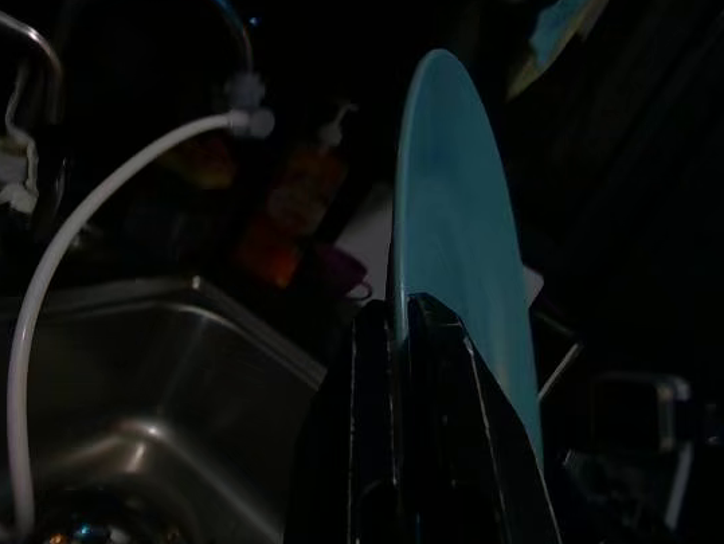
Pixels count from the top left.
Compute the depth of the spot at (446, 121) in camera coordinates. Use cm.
Close to 19.0 cm.

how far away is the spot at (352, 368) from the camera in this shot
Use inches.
Somewhere near 3.2 in.

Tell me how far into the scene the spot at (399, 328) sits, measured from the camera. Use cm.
9.3 cm, roughly.

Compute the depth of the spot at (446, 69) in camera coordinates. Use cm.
Estimated at 17.5 cm.

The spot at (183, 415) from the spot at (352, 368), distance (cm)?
Straight line: 63.8 cm.

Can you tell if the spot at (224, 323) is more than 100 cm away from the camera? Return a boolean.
False

